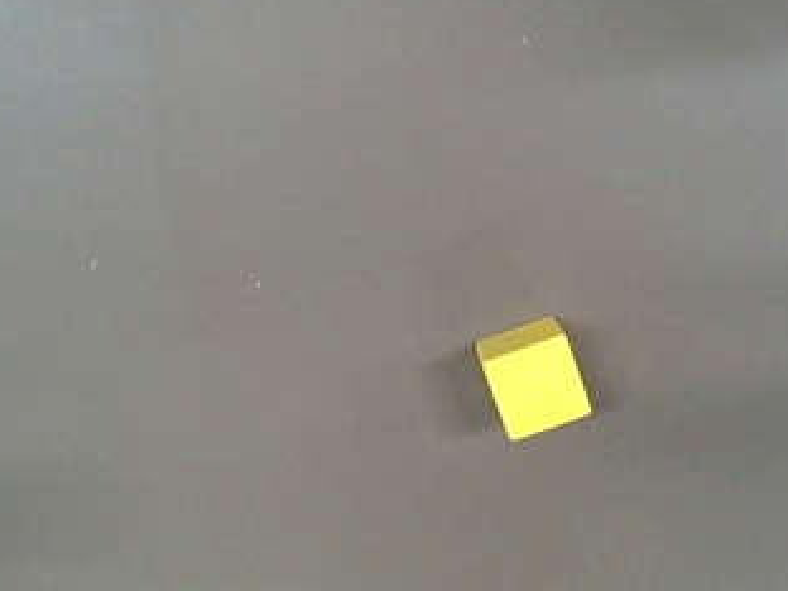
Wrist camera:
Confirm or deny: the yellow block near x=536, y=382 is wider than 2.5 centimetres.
Yes.

